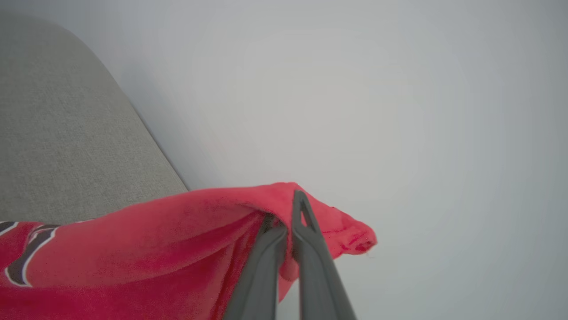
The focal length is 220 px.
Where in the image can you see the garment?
[133,254]

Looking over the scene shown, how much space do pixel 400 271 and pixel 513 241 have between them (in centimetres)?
13.3

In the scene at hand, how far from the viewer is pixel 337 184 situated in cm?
30.8

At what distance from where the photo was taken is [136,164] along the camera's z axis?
0.33 metres

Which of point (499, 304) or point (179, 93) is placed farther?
point (179, 93)

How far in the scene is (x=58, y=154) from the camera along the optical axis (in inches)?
10.27

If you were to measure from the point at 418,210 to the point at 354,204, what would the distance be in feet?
0.25

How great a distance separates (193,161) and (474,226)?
0.45 meters

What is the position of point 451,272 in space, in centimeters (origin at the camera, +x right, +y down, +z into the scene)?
(21.0, 14.1, 26.6)

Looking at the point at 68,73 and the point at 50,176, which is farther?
the point at 68,73

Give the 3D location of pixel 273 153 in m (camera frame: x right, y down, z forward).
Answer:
(-0.016, -0.010, 0.352)

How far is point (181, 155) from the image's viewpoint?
444mm

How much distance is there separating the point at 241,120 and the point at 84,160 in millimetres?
223

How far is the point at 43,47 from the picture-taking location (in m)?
0.34

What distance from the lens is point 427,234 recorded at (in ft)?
0.88

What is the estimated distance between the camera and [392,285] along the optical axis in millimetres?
304

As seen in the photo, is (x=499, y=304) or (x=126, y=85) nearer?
(x=499, y=304)

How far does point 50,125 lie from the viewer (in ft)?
0.90
